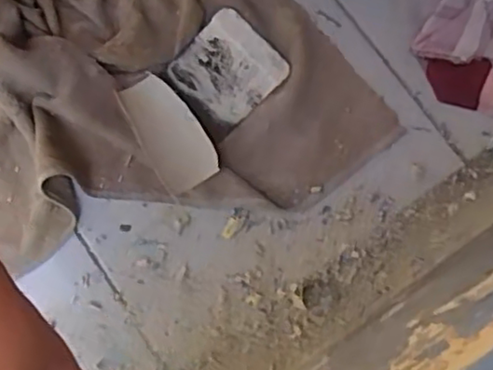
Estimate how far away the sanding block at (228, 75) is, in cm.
56.6
